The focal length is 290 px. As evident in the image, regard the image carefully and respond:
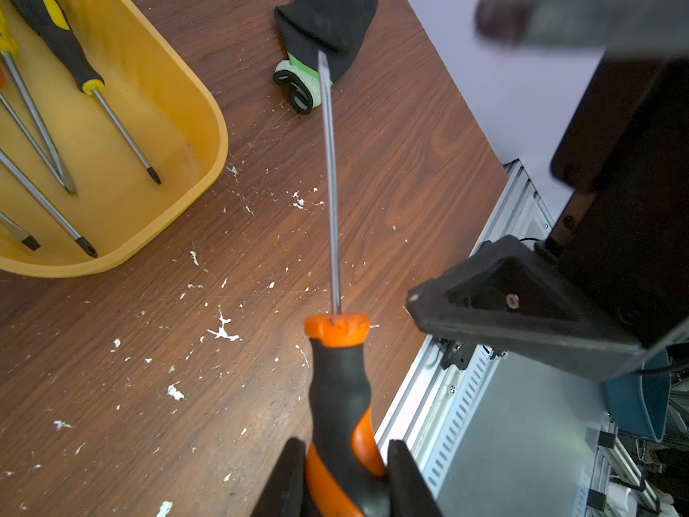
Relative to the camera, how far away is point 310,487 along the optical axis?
6.6 centimetres

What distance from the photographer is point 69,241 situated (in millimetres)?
213

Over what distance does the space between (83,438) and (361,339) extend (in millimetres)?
246

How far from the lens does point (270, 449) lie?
259 mm

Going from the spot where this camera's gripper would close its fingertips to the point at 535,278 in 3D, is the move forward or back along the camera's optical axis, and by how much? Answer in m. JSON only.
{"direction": "forward", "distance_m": 0.032}

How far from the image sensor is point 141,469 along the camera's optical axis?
210 mm

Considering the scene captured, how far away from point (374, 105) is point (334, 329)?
399mm

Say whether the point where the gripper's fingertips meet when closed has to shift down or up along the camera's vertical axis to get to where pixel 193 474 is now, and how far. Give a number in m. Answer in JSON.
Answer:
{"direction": "down", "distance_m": 0.108}

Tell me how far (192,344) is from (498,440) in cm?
44.7

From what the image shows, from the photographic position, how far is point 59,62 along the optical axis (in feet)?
0.754

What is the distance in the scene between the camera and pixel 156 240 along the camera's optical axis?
0.244m

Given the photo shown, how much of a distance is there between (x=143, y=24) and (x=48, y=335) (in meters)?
0.211

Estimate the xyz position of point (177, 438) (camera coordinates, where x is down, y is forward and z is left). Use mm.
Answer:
(136, 225, 135)

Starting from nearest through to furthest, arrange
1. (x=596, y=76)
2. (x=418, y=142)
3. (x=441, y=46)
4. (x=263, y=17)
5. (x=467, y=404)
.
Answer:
(x=596, y=76) < (x=263, y=17) < (x=467, y=404) < (x=418, y=142) < (x=441, y=46)

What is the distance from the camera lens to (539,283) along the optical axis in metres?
0.122

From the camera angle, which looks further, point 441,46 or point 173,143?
point 441,46

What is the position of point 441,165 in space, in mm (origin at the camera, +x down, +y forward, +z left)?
(-135, 466, -152)

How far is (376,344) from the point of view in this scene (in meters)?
0.340

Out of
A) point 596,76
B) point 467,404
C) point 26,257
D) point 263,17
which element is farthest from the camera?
point 467,404

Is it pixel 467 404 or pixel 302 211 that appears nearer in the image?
pixel 302 211

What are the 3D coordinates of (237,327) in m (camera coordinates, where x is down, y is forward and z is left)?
(0.060, 0.264, 0.099)

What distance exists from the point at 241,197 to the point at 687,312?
0.973ft

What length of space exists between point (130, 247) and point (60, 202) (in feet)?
0.297

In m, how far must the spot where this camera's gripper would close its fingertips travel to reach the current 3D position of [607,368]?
0.095

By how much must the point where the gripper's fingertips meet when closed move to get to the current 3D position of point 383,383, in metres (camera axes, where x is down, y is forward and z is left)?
(0.082, 0.245, -0.047)

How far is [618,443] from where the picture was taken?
1.969 ft

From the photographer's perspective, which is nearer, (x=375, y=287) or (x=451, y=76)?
(x=375, y=287)
